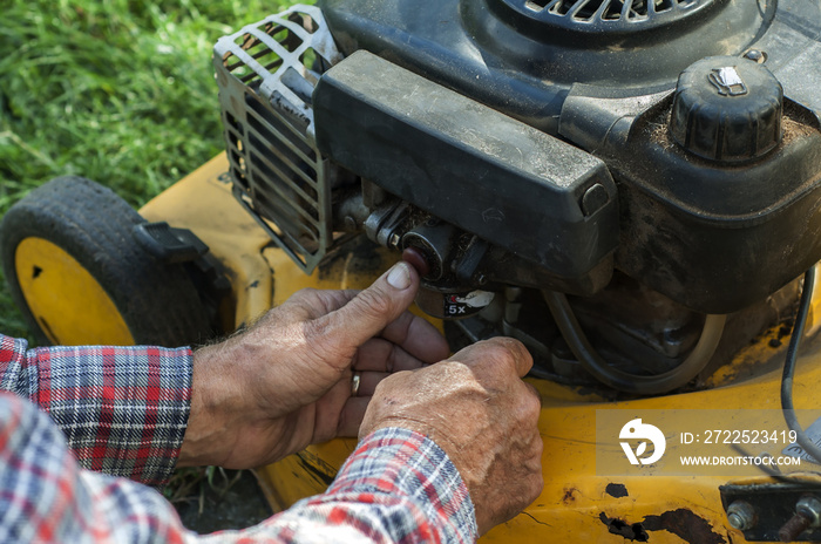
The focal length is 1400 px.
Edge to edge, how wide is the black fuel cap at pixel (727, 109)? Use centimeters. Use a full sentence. The physical width of the black fuel cap at pixel (727, 109) comes out to 4.9 cm.
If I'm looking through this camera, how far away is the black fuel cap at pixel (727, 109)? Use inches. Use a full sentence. The camera sees the black fuel cap at pixel (727, 109) at a depth of 24.7 in.
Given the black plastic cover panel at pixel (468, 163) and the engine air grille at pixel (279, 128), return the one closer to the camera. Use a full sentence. Of the black plastic cover panel at pixel (468, 163) and the engine air grille at pixel (279, 128), the camera is closer to the black plastic cover panel.
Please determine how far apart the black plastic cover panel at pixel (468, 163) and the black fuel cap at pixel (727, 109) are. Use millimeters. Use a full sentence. Between the black plastic cover panel at pixel (468, 163) and the black fuel cap at pixel (727, 109), the distance is 124 mm.
